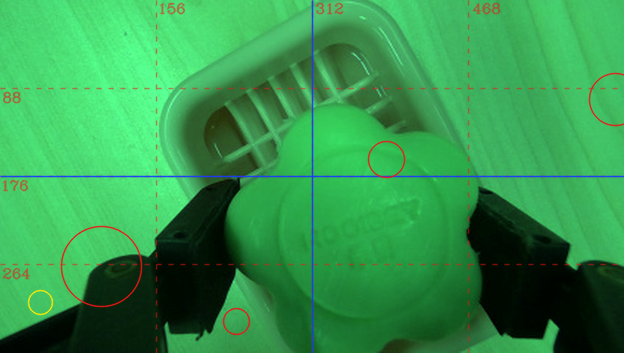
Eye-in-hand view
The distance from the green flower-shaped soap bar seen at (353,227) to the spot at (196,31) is one hundred eight millimetres.
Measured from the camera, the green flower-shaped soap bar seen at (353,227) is sixty-seven millimetres away.
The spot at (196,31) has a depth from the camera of one hundred twenty-eight millimetres.
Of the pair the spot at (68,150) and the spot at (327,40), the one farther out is the spot at (68,150).
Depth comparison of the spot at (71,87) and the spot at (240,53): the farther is the spot at (71,87).
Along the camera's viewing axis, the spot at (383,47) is ninety-four millimetres out.
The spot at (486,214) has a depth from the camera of seventy-eight millimetres.
